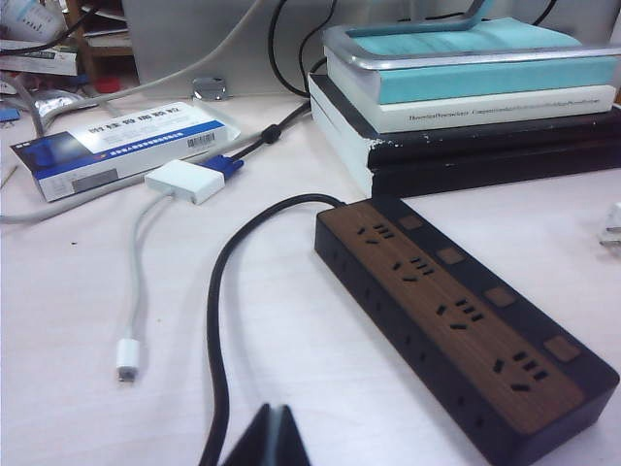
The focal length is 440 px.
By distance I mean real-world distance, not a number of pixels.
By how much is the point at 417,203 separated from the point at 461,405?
20.8cm

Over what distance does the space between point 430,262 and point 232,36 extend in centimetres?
40.0

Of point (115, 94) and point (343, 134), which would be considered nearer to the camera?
point (343, 134)

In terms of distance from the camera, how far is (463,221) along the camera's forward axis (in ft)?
1.207

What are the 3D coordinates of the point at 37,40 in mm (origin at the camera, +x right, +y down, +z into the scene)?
(-383, -264, 599)

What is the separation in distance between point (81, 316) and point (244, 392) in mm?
123

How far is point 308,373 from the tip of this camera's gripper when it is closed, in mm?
158

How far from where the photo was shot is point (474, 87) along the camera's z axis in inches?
15.95

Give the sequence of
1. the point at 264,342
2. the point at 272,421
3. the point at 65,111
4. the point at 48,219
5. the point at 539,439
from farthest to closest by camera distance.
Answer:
the point at 65,111 → the point at 48,219 → the point at 264,342 → the point at 272,421 → the point at 539,439

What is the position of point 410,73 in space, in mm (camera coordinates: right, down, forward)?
(80, -140, 385)

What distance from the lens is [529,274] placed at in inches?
12.45

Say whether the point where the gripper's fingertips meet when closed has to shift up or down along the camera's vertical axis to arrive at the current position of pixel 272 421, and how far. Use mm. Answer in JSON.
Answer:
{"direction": "down", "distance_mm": 57}

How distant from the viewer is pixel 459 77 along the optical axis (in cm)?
39.6

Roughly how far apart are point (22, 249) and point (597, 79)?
53.2 centimetres

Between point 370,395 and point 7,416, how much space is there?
188 millimetres

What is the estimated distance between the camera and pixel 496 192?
0.406 meters

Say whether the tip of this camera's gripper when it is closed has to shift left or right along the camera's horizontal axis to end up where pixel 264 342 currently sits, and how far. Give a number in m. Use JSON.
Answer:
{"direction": "left", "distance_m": 0.024}

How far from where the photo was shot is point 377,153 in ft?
1.248

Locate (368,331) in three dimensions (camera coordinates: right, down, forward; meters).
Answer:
(0.031, 0.060, 0.273)

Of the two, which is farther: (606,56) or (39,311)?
(606,56)

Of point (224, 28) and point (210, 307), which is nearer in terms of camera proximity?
point (210, 307)

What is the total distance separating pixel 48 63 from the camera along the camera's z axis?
576 mm

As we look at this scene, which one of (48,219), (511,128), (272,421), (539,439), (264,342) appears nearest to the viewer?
(539,439)

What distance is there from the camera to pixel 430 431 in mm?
221

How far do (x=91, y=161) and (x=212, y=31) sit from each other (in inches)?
9.95

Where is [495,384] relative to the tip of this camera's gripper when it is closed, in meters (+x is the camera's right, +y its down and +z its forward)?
(0.092, 0.032, 0.111)

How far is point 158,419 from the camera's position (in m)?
0.225
